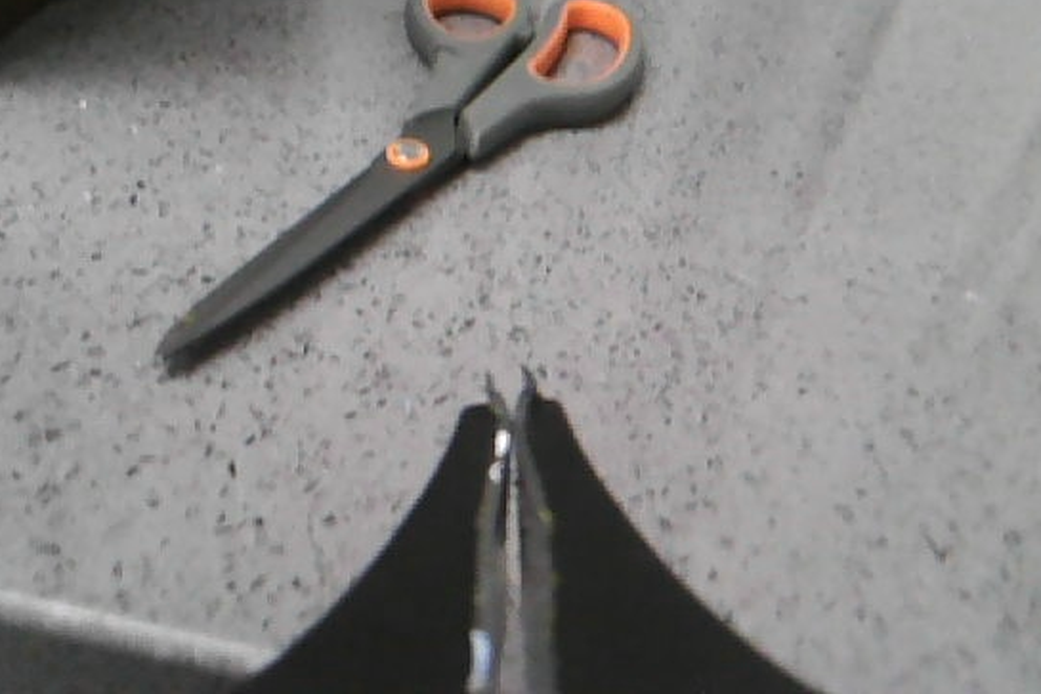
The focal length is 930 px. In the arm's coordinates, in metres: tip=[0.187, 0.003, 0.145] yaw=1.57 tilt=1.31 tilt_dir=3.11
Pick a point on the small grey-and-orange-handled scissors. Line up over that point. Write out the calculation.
Small grey-and-orange-handled scissors: at (430, 140)
Where the gripper would land: (492, 628)
Error right in the picture ≈ -0.016 m
Error up in the picture ≈ 0.120 m
Picture right, in the arm's axes = (cos(yaw), sin(yaw)) = (cos(1.57), sin(1.57)) = (0.001, 1.000)
Picture up, in the arm's axes = (-sin(yaw), cos(yaw)) = (-1.000, 0.001)
Move = error right · picture right + error up · picture up = -0.016 · (0.001, 1.000) + 0.120 · (-1.000, 0.001) = (-0.120, -0.016) m
Goal = tip + move = (0.187, 0.003) + (-0.120, -0.016) = (0.067, -0.013) m
Distance to move = √((-0.120)² + (-0.016)²) = 0.121 m
Lined up already (within 0.02 m)? 0.121 ≥ 0.02, so no
